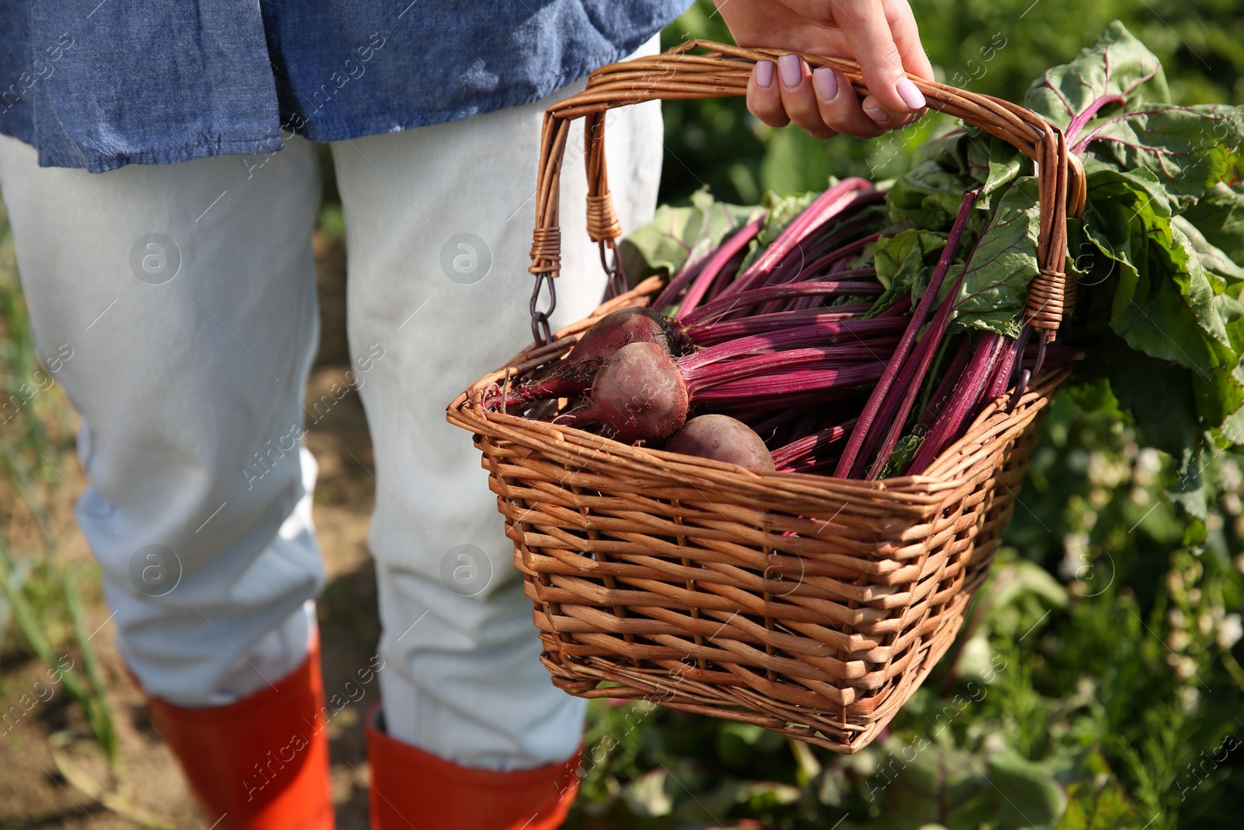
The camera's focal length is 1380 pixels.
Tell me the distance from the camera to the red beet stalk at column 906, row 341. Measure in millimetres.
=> The red beet stalk at column 906, row 341 appears at a camera distance of 839 mm.
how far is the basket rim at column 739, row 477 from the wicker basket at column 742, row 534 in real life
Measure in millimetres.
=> The wicker basket at column 742, row 534 and the basket rim at column 739, row 477 are 36 mm apart.
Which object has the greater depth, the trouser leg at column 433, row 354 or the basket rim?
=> Comparing the basket rim and the trouser leg at column 433, row 354, the more distant object is the trouser leg.
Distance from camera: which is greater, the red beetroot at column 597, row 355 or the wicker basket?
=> Comparing how far the red beetroot at column 597, row 355 and the wicker basket are from the camera, the farther is the red beetroot.
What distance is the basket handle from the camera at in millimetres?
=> Measured from the camera, the basket handle is 844 mm away.
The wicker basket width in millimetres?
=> The real-world width of the wicker basket is close to 379 mm.
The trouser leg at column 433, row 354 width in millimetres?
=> For the trouser leg at column 433, row 354, the width is 166 mm.
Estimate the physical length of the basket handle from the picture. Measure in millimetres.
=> The overall length of the basket handle works out to 327 mm.
